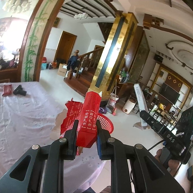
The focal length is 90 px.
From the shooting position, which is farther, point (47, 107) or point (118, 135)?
point (118, 135)

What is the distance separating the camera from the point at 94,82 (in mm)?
2262

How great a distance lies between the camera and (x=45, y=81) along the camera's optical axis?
2585 millimetres

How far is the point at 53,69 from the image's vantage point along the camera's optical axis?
156.39 inches

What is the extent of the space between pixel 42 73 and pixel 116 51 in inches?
114.45

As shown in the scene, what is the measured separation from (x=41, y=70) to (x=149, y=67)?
549.6cm

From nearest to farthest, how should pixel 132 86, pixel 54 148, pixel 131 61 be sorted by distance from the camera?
pixel 54 148, pixel 131 61, pixel 132 86

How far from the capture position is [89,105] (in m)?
0.108

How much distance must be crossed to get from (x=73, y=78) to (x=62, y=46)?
98.24 inches

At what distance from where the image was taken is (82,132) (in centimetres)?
8.3

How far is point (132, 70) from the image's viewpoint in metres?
3.307

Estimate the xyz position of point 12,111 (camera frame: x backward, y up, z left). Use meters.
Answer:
(-0.349, -0.085, 0.471)

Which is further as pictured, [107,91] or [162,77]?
[162,77]

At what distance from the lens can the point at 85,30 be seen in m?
4.484

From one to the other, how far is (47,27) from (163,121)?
451.5 cm

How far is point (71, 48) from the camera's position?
4.592 m

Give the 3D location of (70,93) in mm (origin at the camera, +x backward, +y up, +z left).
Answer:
(-2501, 88, 741)
